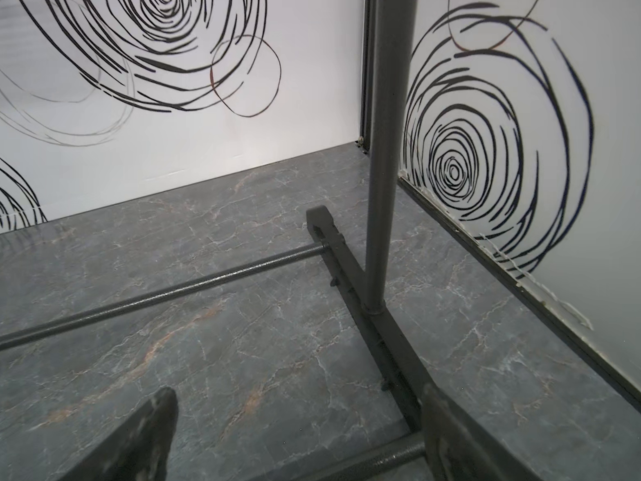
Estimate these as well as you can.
Operator: Estimate how far from the lens point (51, 279) is.
1. 2456 mm 2. 640 mm 3. 327 mm 4. 1254 mm
Robot: 3. 327 mm
Operator: How far away from the viewer does point (617, 107) sit?
1. 222 mm 2. 412 mm
Robot: 1. 222 mm
Operator: What depth would a depth sensor at the camera report for point (352, 463)?
1. 86 mm 2. 169 mm
Robot: 2. 169 mm
Operator: farther from camera: point (446, 84) or point (256, 297)?
1. point (446, 84) 2. point (256, 297)
Robot: 1. point (446, 84)
Operator: What distance separates point (446, 84) from point (51, 279)?
1. 314 mm 2. 566 mm
Robot: 2. 566 mm
